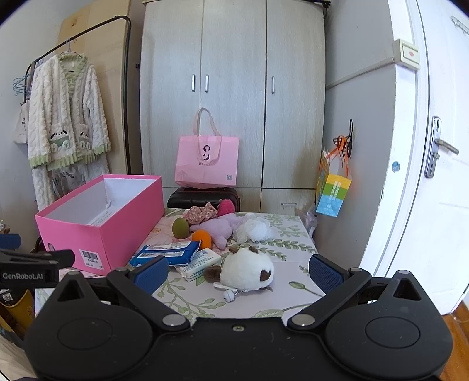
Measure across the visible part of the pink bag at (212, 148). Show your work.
Real size ≈ 31.3 cm
Endpoints: (178, 146), (238, 150)
Apparent size = √((238 - 178)² + (150 - 146)²) = 60 px
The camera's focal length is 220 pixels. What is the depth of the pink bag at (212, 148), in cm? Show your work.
Depth = focal length × real size / apparent size = 220 × 31.3 / 60 = 114.8 cm
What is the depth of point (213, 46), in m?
0.931
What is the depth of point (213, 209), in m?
0.545
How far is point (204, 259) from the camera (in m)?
0.387
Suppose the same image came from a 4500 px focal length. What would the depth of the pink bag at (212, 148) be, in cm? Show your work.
Depth = focal length × real size / apparent size = 4500 × 31.3 / 60 = 2347.5 cm
